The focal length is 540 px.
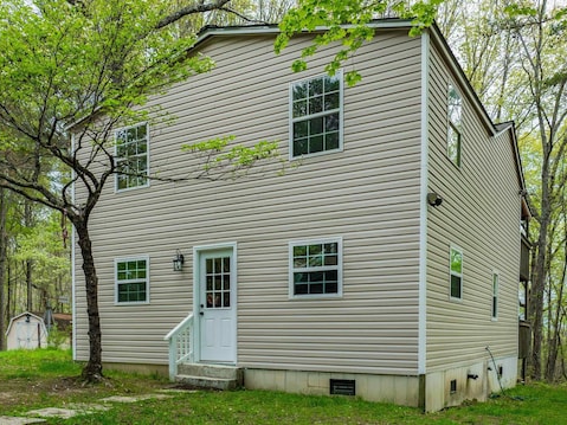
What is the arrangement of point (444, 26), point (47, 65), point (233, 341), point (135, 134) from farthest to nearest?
point (444, 26)
point (135, 134)
point (233, 341)
point (47, 65)

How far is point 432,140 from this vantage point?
7732 millimetres

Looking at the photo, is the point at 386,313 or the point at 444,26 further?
the point at 444,26

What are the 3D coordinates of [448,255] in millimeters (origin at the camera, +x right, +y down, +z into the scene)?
(2522, 655, 8392)

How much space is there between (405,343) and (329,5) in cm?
438

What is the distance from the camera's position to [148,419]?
5.67 m

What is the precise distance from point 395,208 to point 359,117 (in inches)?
58.4

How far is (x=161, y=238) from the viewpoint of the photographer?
31.9ft

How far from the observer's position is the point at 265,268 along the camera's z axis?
27.8 feet

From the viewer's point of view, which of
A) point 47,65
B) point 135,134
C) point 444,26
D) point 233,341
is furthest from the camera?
point 444,26

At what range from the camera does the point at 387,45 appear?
7796 millimetres

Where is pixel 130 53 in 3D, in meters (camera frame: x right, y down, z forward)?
(-2.18, -2.26, 7.53)

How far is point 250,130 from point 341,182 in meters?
1.94

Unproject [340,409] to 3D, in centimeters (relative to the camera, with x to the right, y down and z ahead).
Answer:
(71, 247, 678)

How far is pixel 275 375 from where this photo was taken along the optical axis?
26.9 feet

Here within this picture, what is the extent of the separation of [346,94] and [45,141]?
4.60 meters

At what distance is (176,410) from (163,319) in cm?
337

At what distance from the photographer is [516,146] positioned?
545 inches

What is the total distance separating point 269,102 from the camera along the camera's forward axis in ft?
28.8

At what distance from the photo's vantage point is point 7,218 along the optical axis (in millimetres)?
21431

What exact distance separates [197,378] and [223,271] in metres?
1.76

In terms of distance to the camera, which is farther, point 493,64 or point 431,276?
point 493,64

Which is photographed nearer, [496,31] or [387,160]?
[387,160]
